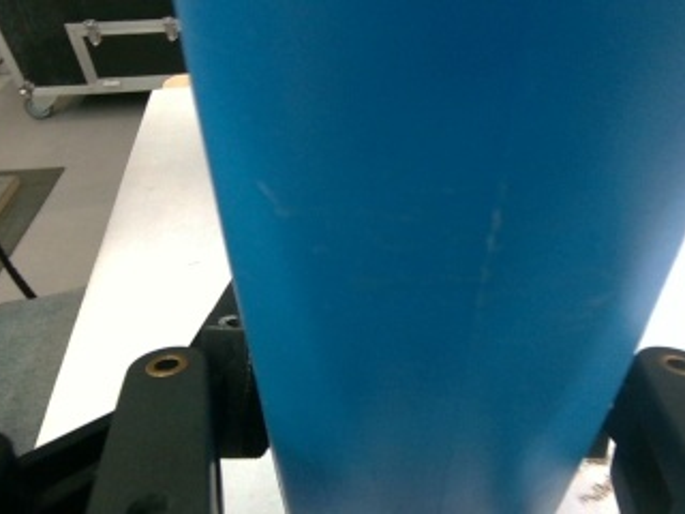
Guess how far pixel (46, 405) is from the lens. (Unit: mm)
332 millimetres.
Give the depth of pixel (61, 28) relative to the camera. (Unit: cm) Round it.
166 centimetres.
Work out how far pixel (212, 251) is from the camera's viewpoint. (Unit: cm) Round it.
30 centimetres.
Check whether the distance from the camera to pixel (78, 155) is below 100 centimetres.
No.
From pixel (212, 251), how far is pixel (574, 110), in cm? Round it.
28 centimetres.
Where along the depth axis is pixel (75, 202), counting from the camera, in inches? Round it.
58 inches.
